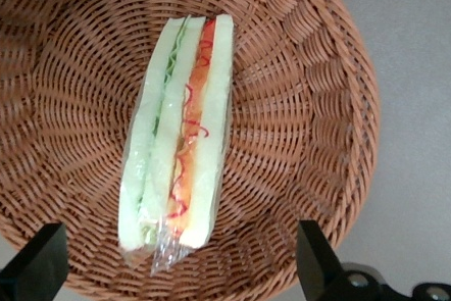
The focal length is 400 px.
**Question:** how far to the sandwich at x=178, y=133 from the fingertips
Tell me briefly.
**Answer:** From the fingertips, the distance to the sandwich at x=178, y=133 comes to 6.5 centimeters.

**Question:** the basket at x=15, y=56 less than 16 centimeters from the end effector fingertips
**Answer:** no

